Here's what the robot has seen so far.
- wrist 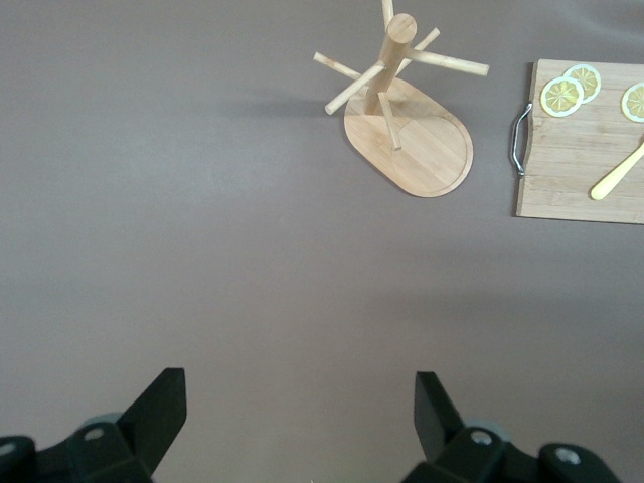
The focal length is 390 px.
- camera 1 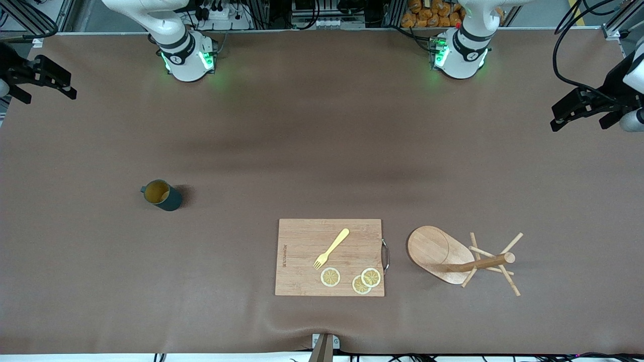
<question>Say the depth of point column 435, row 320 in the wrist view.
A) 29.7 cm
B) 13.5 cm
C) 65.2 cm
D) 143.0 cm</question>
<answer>C</answer>
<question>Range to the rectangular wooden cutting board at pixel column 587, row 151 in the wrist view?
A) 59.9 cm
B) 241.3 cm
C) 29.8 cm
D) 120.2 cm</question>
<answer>A</answer>
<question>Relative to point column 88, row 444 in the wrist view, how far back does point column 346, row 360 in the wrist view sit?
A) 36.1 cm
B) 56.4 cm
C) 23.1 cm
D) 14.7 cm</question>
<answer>B</answer>
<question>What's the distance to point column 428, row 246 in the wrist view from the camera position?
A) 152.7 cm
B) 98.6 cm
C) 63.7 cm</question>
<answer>C</answer>
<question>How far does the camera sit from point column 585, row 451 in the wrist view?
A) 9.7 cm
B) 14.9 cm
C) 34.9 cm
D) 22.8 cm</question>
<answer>A</answer>
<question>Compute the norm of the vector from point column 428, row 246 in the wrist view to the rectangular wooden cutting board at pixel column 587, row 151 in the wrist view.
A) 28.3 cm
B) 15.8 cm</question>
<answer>A</answer>
